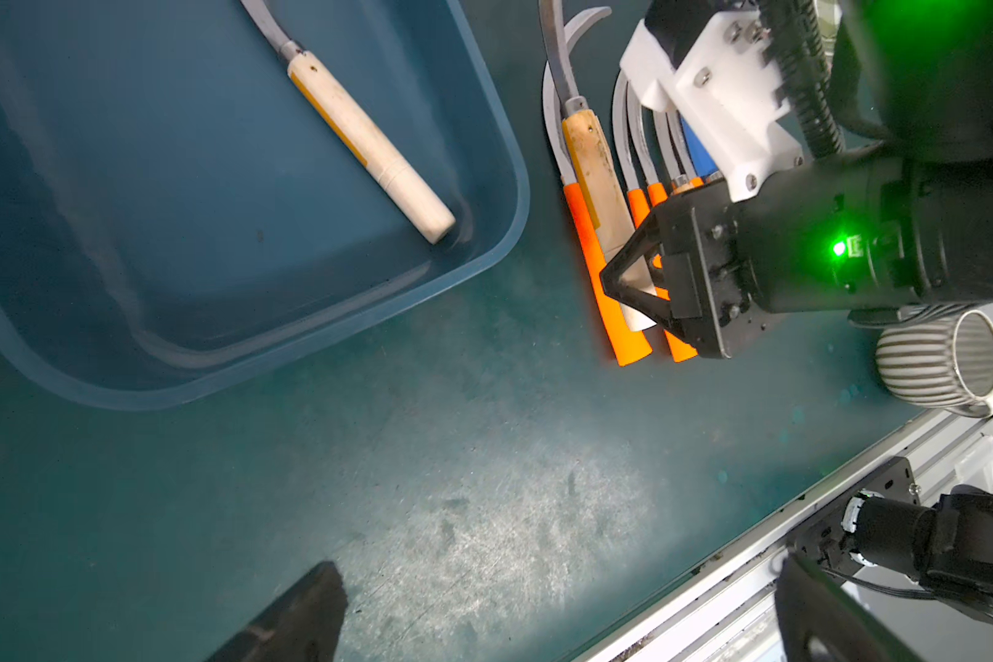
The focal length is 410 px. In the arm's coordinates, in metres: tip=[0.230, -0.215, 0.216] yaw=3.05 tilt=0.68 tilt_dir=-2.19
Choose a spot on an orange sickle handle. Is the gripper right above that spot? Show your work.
Orange sickle handle: pixel (631, 347)
Going straight down, the gripper lands at: (435, 469)
Offset right in the image ≈ 0.149 m
Offset up in the image ≈ 0.084 m
Image right, in the arm's axes = (cos(yaw), sin(yaw)) = (cos(3.05), sin(3.05)) = (-0.996, 0.091)
Image up, in the arm's axes = (-sin(yaw), cos(yaw)) = (-0.091, -0.996)
Move = offset right × image right + offset up × image up = 0.149 × (-0.996, 0.091) + 0.084 × (-0.091, -0.996) = (-0.156, -0.070) m
Goal = tip + move = (0.230, -0.215) + (-0.156, -0.070) = (0.074, -0.285) m
Distance to move = √((-0.156)² + (-0.070)²) = 0.171 m
Lined up (within 0.02 m)? 0.171 ≥ 0.02, so no
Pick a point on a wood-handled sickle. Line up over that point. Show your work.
Wood-handled sickle: pixel (318, 85)
Going straight down, the gripper lands at: (435, 469)
Offset right in the image ≈ -0.079 m
Offset up in the image ≈ 0.228 m
Image right, in the arm's axes = (cos(yaw), sin(yaw)) = (cos(3.05), sin(3.05)) = (-0.996, 0.091)
Image up, in the arm's axes = (-sin(yaw), cos(yaw)) = (-0.091, -0.996)
Move = offset right × image right + offset up × image up = -0.079 × (-0.996, 0.091) + 0.228 × (-0.091, -0.996) = (0.058, -0.234) m
Goal = tip + move = (0.230, -0.215) + (0.058, -0.234) = (0.288, -0.449) m
Distance to move = √(0.058² + (-0.234)²) = 0.241 m
Already lined up (within 0.02 m)? 0.241 ≥ 0.02, so no
